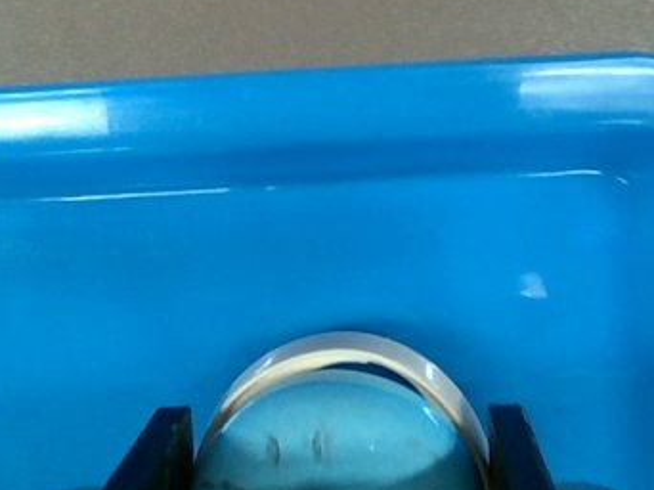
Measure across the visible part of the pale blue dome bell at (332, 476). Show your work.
Physical size ≈ 5.5 cm
Opposite edges: (194, 476), (488, 476)
Size in pixels = 488 − 194 = 294 px
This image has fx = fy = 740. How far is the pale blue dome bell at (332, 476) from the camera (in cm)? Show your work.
Distance = focal length × physical size / size in pixels = 740 × 5.5 / 294 = 13.8 cm
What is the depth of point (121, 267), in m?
0.171
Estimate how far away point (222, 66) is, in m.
0.170
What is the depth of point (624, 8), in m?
0.167
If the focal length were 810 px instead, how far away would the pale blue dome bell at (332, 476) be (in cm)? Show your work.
Distance = focal length × physical size / size in pixels = 810 × 5.5 / 294 = 15.2 cm
